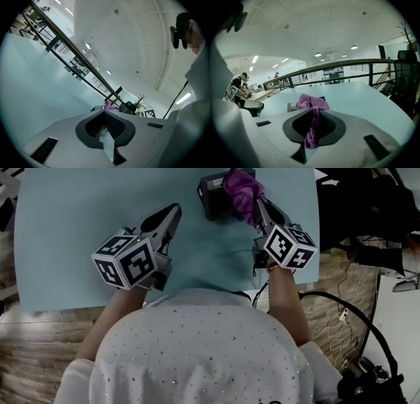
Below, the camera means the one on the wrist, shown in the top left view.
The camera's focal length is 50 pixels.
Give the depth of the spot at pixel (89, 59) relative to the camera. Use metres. 5.546 metres
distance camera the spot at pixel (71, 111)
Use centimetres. 18.0 centimetres
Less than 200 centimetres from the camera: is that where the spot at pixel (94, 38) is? nope
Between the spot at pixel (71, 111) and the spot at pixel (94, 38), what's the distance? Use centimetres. 472.6 centimetres
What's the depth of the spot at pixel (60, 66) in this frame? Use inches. 14.9 inches
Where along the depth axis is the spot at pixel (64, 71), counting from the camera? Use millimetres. 399 millimetres
